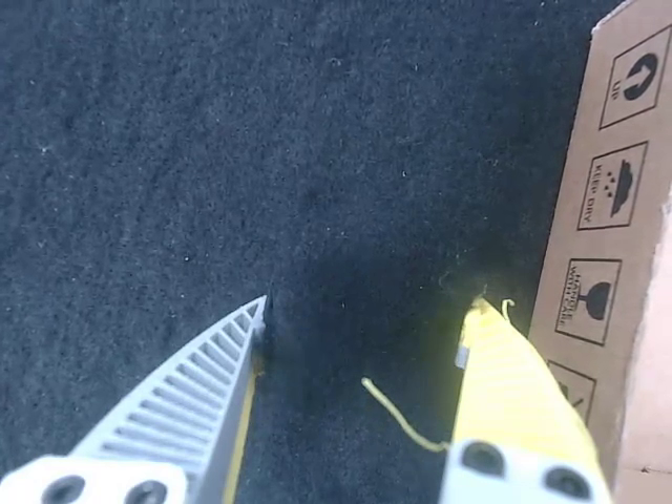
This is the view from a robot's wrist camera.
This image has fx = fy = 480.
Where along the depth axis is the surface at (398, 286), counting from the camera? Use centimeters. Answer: The depth is 15.7 cm.
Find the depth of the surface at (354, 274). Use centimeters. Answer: About 15.6 cm from the camera.
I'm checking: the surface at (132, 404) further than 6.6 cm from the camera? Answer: yes
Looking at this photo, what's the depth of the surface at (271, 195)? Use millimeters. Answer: 155 mm, roughly.
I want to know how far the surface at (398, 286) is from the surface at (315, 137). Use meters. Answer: Approximately 0.056 m.
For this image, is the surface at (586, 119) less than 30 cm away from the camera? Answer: yes
